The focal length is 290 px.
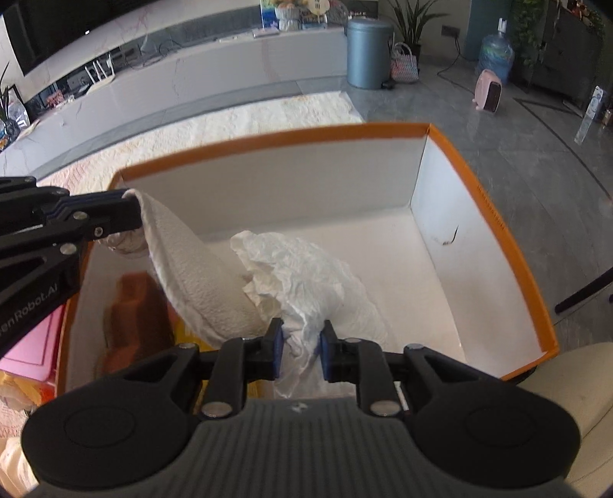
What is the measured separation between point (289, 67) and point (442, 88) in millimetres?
919

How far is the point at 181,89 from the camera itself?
1310 mm

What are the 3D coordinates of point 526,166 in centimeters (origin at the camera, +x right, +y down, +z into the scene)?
(101.8, -42.2, 97.4)

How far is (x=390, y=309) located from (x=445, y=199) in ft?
0.357

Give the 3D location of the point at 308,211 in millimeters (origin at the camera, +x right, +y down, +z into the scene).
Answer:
(5, -48, 294)

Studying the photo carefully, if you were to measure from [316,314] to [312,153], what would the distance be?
0.513 feet

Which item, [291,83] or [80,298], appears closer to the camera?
[80,298]

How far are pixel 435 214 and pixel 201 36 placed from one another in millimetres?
1807

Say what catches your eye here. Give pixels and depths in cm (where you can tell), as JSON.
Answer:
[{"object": "orange-rimmed white box", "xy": [494, 229], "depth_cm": 16.3}, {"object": "cream towel", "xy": [199, 283]}, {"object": "crumpled white cloth", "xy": [302, 276], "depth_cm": 13.7}]

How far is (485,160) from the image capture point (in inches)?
39.07

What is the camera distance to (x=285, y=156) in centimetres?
23.2

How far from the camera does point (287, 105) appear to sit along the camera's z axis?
464 mm

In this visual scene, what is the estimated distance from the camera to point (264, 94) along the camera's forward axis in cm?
135.9

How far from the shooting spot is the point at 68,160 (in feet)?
4.187

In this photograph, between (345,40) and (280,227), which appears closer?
(280,227)

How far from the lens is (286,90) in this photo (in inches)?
53.88

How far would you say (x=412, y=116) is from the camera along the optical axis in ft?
3.857
